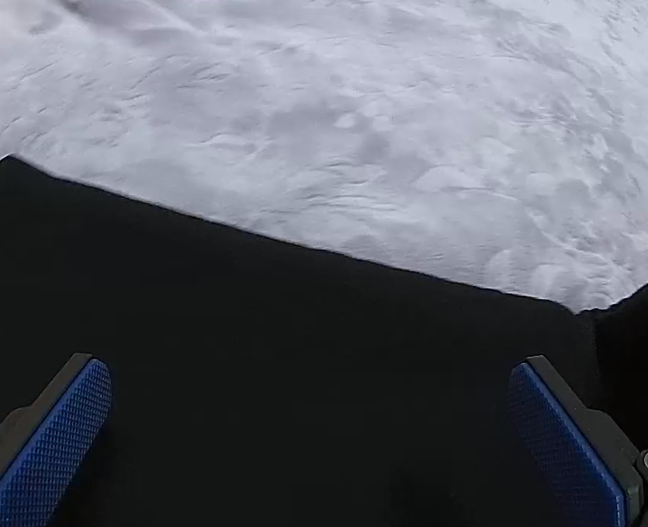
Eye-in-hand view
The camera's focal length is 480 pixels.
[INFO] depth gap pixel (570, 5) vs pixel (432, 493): 29.8 cm
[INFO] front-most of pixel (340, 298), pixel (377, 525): pixel (377, 525)
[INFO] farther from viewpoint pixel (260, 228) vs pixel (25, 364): pixel (260, 228)
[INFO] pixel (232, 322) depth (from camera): 15.4 cm
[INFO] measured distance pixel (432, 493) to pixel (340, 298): 7.6 cm
